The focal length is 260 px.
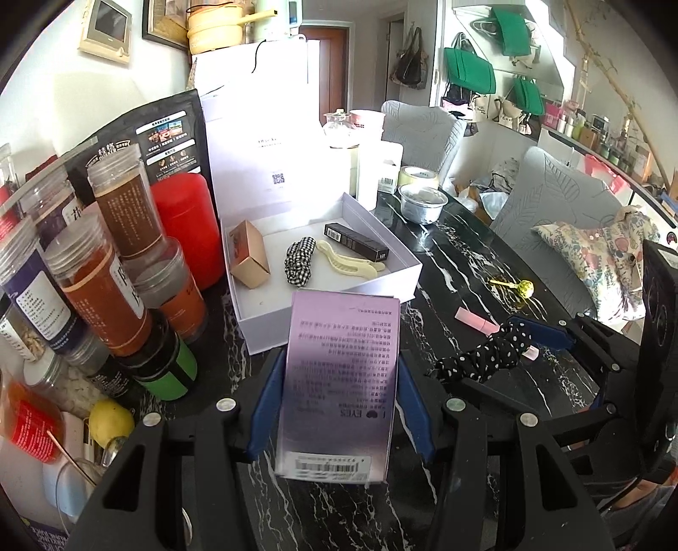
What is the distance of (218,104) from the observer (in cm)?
35.9

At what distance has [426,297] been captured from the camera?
34.3 cm

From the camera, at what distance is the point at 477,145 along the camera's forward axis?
184.7cm

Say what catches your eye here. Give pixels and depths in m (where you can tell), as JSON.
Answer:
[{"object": "purple carton", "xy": [341, 377], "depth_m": 0.106}, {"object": "red canister", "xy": [187, 224], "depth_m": 0.266}, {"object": "open white box", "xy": [272, 302]}]

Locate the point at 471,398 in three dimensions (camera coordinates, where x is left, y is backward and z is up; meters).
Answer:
(-0.073, -0.119, -0.060)

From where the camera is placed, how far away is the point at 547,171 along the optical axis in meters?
0.455

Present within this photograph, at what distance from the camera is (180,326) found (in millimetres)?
254

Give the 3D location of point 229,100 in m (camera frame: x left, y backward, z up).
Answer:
(0.202, -0.360, 0.346)

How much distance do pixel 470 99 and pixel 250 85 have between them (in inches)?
73.02

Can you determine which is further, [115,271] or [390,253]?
[390,253]

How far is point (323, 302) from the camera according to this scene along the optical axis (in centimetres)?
12.0

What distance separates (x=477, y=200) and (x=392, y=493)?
207.1 centimetres

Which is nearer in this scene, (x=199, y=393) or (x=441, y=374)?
(x=441, y=374)

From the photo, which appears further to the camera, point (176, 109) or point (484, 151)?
point (484, 151)

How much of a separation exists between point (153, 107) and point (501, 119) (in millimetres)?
2603

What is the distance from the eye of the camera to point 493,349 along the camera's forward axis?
5.50 inches

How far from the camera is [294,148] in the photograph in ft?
1.377

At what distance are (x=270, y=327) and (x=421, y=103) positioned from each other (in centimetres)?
227.7
